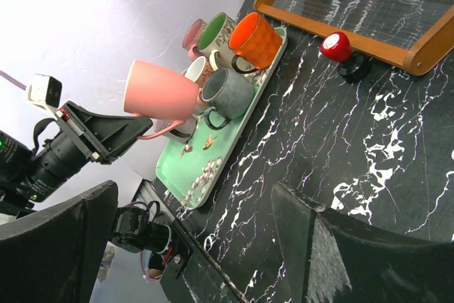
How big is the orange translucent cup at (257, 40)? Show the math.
Physical size: about 10.5 cm
Endpoints: (236, 26), (276, 53)
Size in the image = sqrt((276 - 236)^2 + (53 - 26)^2) = 48 px
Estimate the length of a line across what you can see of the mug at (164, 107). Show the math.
Physical size: about 10.1 cm
Endpoints: (124, 95), (191, 115)
Size in the image = sqrt((191 - 124)^2 + (115 - 95)^2) = 70 px
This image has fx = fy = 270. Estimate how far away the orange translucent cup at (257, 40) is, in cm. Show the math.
Distance from the camera = focal length * physical size / size in the image = 270 * 10.5 / 48 = 59.1 cm
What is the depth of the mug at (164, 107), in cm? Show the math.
Distance from the camera = focal length * physical size / size in the image = 270 * 10.1 / 70 = 39.0 cm
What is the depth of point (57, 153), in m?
0.383
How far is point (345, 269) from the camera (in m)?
0.072
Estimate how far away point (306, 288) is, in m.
0.100
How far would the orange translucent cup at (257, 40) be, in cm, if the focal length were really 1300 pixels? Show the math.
Distance from the camera = focal length * physical size / size in the image = 1300 * 10.5 / 48 = 284.4 cm
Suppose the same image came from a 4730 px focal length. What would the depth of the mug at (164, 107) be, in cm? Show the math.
Distance from the camera = focal length * physical size / size in the image = 4730 * 10.1 / 70 = 682.5 cm
